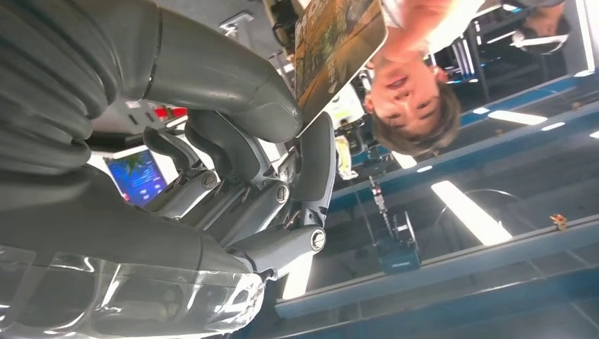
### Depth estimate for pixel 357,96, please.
2.02 meters

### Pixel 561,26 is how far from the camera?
1.81 meters

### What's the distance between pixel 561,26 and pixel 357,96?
1.26 meters

